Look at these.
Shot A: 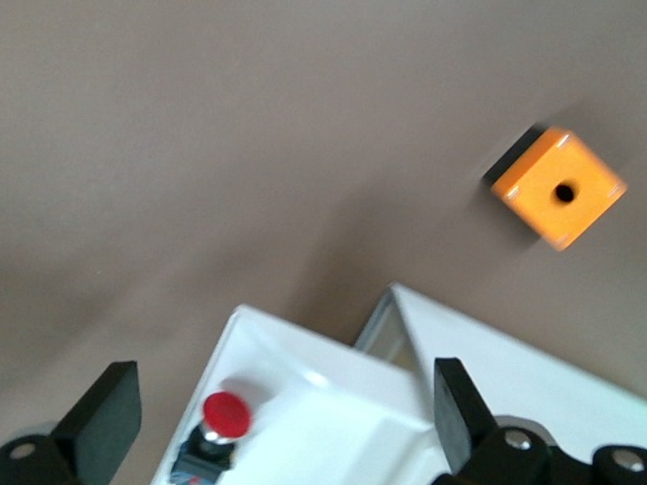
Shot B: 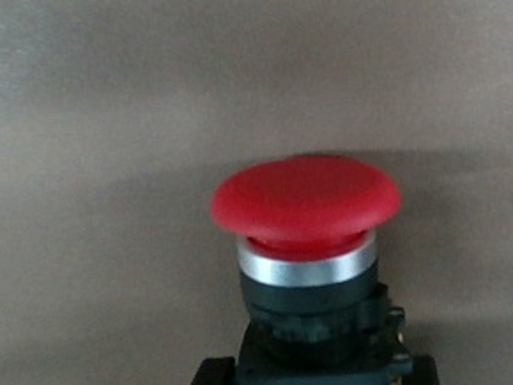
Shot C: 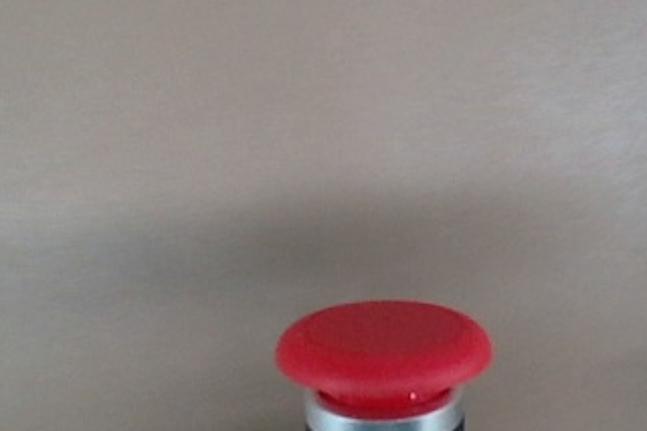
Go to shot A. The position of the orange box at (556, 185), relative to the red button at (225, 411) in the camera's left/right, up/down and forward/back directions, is 11 inches to the right, 6 inches up and 3 inches forward.
